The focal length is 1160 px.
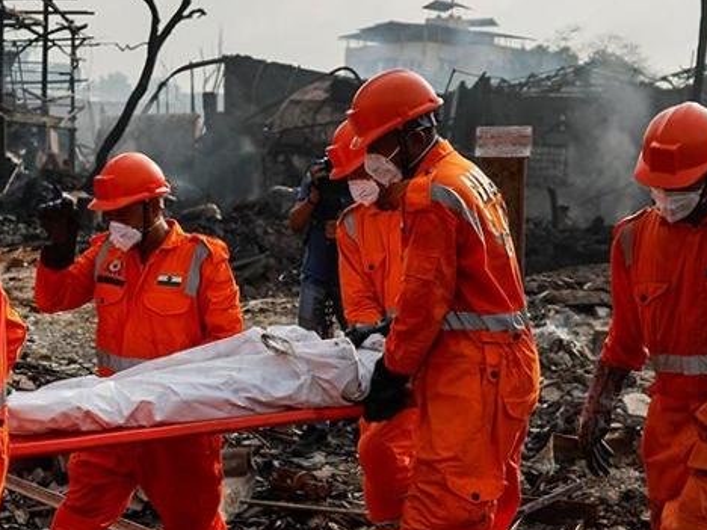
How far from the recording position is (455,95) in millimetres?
25295

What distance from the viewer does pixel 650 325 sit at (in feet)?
13.0

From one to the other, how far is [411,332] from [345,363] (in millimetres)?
367

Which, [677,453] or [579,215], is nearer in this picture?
[677,453]

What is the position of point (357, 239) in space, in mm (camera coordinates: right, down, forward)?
(6, -117, 5503)

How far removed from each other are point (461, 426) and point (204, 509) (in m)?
1.00

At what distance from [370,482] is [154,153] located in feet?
93.7

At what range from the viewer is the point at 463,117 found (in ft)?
83.1

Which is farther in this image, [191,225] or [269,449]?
[191,225]

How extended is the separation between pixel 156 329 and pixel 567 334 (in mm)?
6893

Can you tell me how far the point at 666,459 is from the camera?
3.93 meters

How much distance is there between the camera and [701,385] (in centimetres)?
389

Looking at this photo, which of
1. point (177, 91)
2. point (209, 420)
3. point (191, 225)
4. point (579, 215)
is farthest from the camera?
point (177, 91)

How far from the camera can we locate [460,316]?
373 centimetres

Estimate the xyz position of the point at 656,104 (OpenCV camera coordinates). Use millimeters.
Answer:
(6245, -3337, 26430)

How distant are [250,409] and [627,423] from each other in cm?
500

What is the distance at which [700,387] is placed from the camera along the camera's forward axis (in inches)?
154

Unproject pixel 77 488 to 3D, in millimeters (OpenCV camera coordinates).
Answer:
(-968, 789, 3985)

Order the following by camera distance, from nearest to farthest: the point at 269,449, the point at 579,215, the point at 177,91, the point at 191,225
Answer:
the point at 269,449 → the point at 191,225 → the point at 579,215 → the point at 177,91

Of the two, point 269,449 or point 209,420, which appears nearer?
point 209,420

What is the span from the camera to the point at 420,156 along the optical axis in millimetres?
3950

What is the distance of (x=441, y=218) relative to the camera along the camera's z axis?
362cm

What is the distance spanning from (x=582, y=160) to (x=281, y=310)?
13.8 meters
